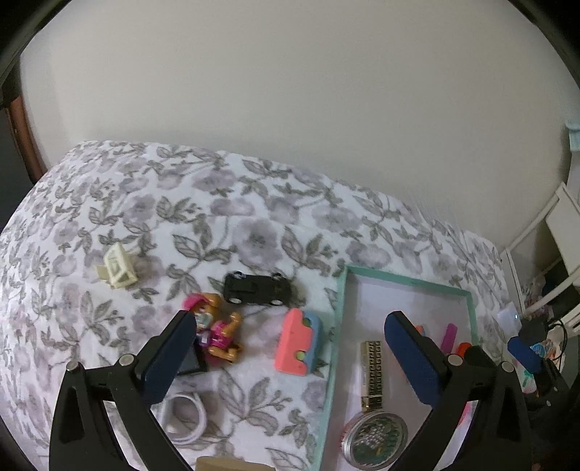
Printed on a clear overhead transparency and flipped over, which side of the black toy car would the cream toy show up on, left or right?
Right
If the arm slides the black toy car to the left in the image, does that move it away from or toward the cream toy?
Toward
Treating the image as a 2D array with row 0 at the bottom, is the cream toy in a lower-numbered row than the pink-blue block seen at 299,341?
No
